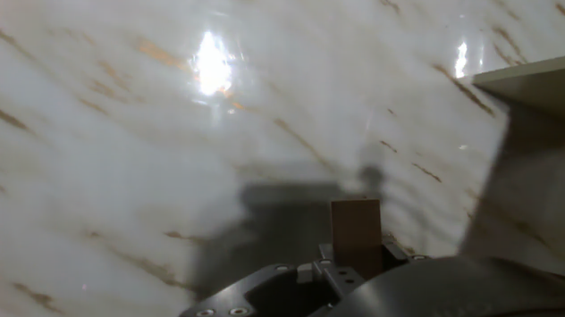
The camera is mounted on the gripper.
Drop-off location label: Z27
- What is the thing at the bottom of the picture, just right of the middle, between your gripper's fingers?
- A brown rectangular block
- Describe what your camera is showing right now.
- My gripper is at the bottom of the view with a brown block between its fingers, above a glossy white surface with brown veins, and part of a pale, flat-edged object is at the right.
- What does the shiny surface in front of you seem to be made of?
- It looks like polished marble or a marble-patterned material.
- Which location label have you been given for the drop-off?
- Z27
- Okay, pixel (451, 133) versus the spot at (524, 83): which one's closer to the camera?
- the spot at (524, 83)
